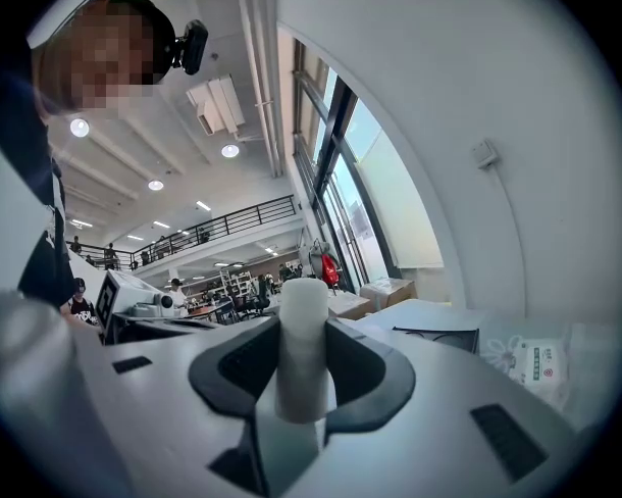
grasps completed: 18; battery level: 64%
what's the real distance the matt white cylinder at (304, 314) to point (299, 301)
They're about 0.01 m apart.

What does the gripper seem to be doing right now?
It seems to be holding an object upright between its two dark jaws.

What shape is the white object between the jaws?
It is a cylinder with a rounded top edge.

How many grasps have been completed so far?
So far, 18 grasps have been completed.

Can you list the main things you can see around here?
I can see a white cylinder in a gripper, a person in a cap, tall windows, a railed balcony, ceiling lights, boxes, a bright red object and a white package with green markings.

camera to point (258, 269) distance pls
Looks like 5.29 m.

